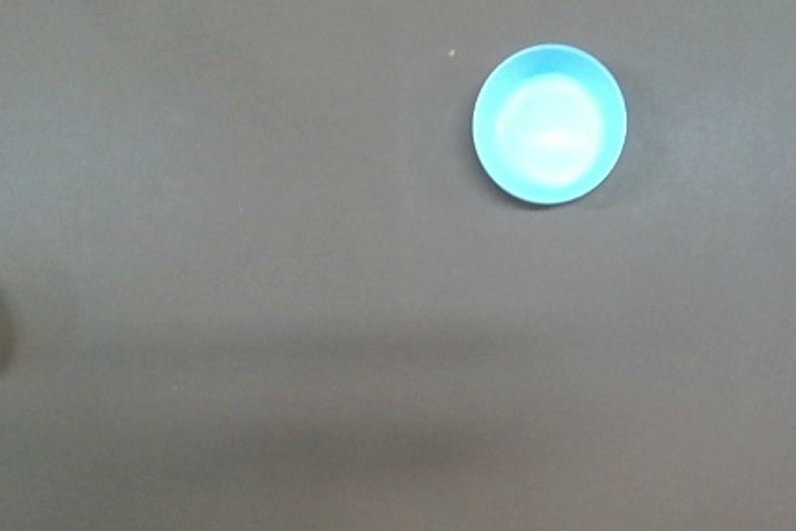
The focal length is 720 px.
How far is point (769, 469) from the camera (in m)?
0.632
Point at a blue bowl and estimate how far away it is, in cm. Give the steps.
Position in the image: (551, 109)
Edge pixels: (549, 45), (549, 203)
Size in the image = 203 − 45 = 158 px
Actual size ≈ 12.5 cm
Depth = focal length × actual size ÷ size in the image = 720 × 12.5 ÷ 158 = 57.0 cm
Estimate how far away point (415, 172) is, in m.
0.611
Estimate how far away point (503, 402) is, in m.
0.638
